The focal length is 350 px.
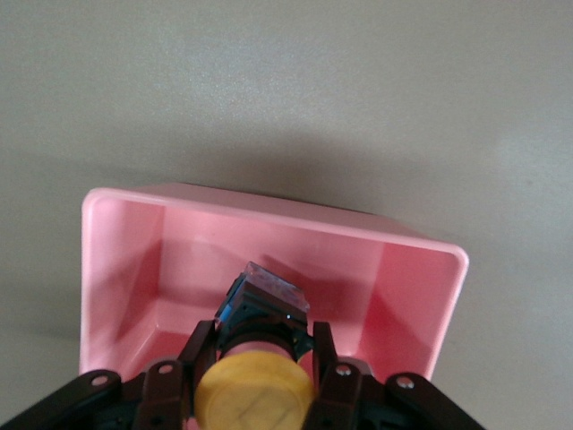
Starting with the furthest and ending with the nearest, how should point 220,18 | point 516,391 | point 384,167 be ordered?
point 516,391
point 384,167
point 220,18

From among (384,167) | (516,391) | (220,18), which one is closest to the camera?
(220,18)

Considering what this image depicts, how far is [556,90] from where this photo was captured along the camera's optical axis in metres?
0.19

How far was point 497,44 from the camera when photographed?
182 millimetres

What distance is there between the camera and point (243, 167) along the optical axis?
19.3 cm

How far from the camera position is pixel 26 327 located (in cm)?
21.3

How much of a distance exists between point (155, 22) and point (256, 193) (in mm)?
101

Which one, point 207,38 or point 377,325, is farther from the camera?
point 377,325

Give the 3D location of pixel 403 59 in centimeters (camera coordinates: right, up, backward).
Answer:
(6.1, 8.3, -18.2)

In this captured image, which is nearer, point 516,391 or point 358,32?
point 358,32

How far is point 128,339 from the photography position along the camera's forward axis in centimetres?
17.1

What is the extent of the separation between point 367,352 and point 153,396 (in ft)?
0.46

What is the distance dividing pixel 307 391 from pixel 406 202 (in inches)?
5.06

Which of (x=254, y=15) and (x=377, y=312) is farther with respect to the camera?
(x=377, y=312)

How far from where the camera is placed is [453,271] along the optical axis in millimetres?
137

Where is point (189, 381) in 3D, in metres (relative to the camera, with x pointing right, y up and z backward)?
(-0.035, -0.058, -0.121)

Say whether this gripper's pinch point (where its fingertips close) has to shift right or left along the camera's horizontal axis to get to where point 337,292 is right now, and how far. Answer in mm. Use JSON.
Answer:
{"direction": "right", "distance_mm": 41}

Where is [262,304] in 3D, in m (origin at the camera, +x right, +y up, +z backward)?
(-0.011, -0.037, -0.145)

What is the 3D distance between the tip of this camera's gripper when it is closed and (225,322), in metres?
0.03

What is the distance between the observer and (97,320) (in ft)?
0.45

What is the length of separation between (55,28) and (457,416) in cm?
23.6

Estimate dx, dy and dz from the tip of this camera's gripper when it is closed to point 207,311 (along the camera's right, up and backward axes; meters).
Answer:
(-0.039, 0.002, -0.048)

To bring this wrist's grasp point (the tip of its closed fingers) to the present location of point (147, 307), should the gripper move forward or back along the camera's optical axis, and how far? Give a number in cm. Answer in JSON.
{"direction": "forward", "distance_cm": 2.8}

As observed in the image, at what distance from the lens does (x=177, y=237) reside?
199 millimetres

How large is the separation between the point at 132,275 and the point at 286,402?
99 mm

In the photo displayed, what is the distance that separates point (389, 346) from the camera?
0.18m

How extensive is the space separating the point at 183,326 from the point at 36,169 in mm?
122
